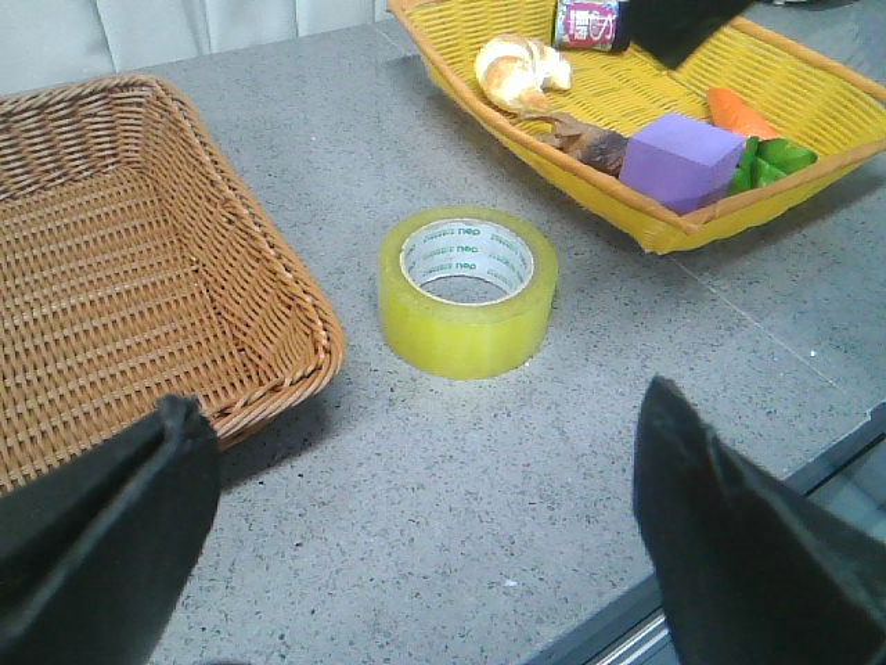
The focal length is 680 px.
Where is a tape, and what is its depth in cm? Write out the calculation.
Position in the image: (457, 340)
Opposite edges: (378, 292), (553, 292)
Apparent size = 553 - 378 = 175 px
Real size: about 10.2 cm
Distance = focal length * real size / apparent size = 680 * 10.2 / 175 = 39.6 cm
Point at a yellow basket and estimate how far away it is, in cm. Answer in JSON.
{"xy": [820, 104], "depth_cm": 57.6}
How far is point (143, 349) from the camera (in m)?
0.393
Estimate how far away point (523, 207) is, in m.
0.530
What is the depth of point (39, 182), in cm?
50.1
